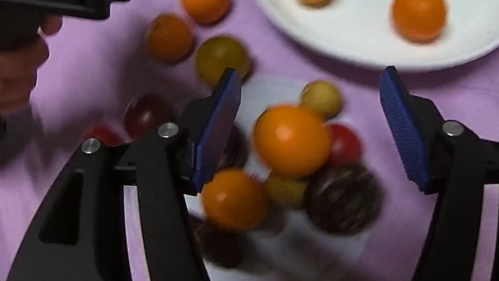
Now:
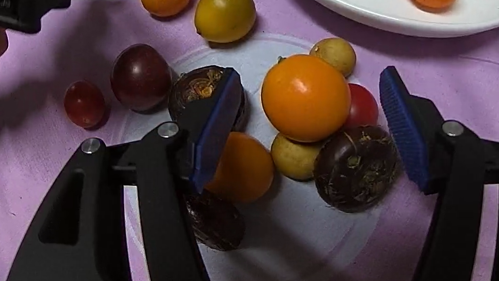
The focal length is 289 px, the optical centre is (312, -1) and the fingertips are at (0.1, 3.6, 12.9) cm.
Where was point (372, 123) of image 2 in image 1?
[355, 158]
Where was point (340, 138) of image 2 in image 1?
[325, 173]
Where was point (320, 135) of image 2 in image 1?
[308, 170]
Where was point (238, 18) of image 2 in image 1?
[235, 63]
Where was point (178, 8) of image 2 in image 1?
[180, 56]
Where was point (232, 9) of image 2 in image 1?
[227, 58]
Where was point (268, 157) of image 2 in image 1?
[263, 191]
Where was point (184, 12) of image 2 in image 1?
[186, 60]
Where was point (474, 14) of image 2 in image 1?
[462, 42]
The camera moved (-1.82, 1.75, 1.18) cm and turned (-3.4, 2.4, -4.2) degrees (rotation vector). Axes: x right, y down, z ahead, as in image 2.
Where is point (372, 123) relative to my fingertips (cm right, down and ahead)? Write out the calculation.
Match in image 1: (355, 158)
Lens distortion: large, but it has little effect on this depth
Without the rotation = (355, 158) rotated by (3.4, -2.4, 4.2) degrees = (331, 138)
Parallax in x = 331 - 372 = -41 px
Pixels from centre = 331 - 312 = 19 px
Depth = (focal length · move right - pixels from centre · move ahead) / parallax = (289 · (-1.82) - 19 · 1.18) / (-41) = (-525.98 - 22.42) / (-41) = -548.4 / (-41) = 13.4 cm
Right of the camera ≈ 3.0 cm
Down from the camera ≈ 6.2 cm
Offset = (right, down, depth) - fingertips = (3.0, 6.2, 13.4) - (0.1, 3.6, 12.9) = (2.9, 2.6, 0.5) cm
Between the fingers? no
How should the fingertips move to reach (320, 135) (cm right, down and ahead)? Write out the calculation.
Match in image 1: (308, 170)
Lens distortion: too large to triangulate
Depth by eye ≈ 11.0 cm
Right of the camera ≈ 0.3 cm
Down from the camera ≈ 5.6 cm
Offset = (right, down, depth) - fingertips = (0.3, 5.6, 11.0) - (0.1, 3.6, 12.9) = (0.2, 2.0, -1.9) cm
Between the fingers? maybe
